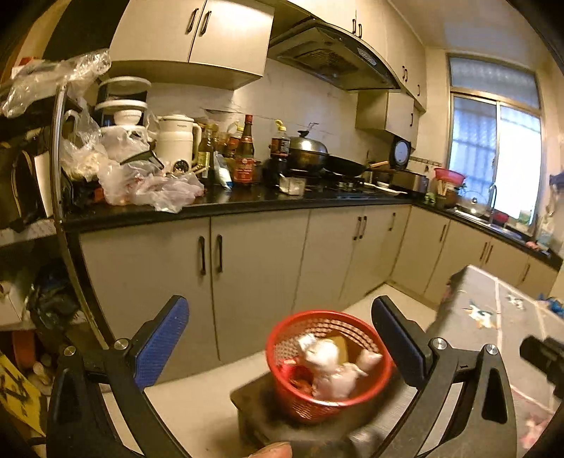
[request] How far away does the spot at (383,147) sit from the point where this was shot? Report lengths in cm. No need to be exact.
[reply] 193 centimetres.
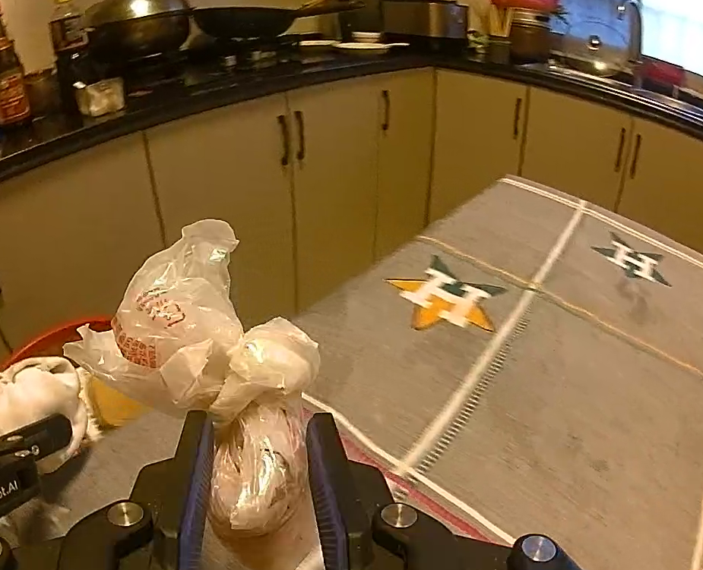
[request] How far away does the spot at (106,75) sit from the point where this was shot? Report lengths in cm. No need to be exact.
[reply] 92 centimetres.
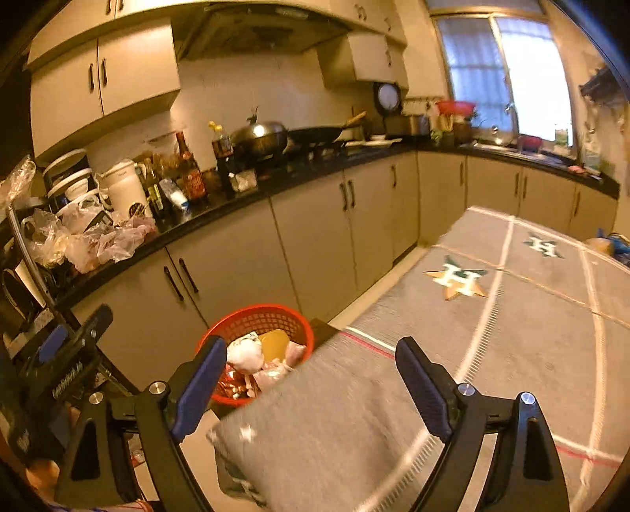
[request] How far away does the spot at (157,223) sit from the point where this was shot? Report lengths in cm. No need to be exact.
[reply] 72 centimetres.
